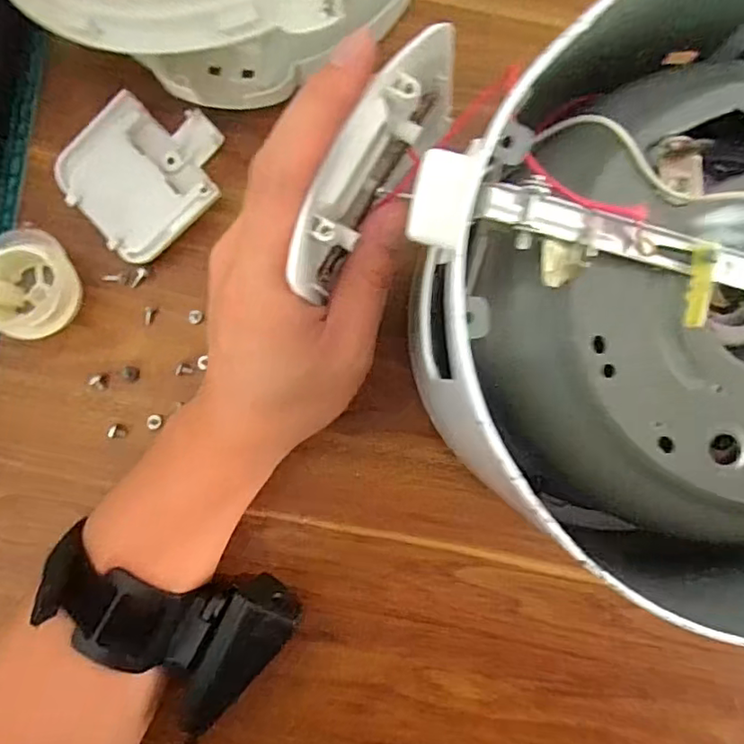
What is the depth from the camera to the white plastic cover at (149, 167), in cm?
30.0
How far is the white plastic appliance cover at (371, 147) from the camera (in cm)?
20.5
